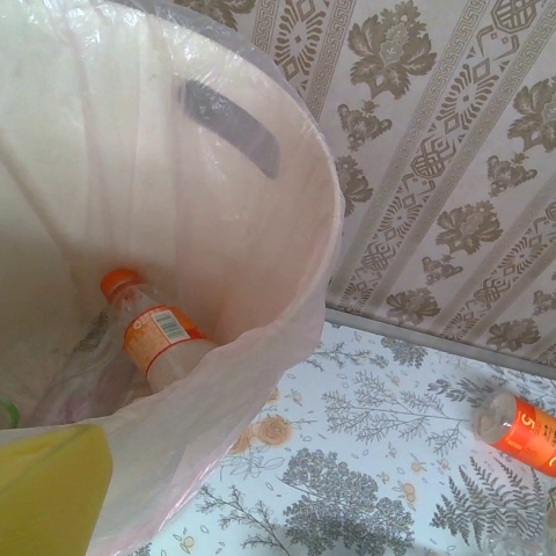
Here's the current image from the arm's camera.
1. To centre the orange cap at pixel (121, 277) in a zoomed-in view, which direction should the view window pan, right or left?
Left
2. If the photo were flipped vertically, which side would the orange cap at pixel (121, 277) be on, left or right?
Left
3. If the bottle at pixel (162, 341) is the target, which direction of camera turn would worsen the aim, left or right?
Right
